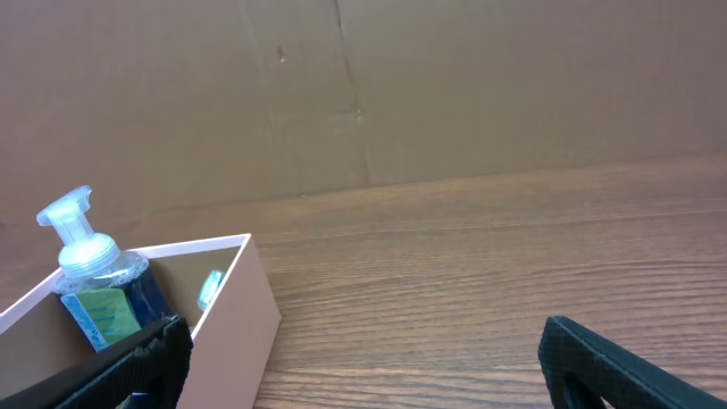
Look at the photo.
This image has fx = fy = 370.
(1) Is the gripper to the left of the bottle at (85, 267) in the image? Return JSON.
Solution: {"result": false}
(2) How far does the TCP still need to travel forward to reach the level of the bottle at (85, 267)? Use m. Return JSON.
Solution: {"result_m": 0.184}
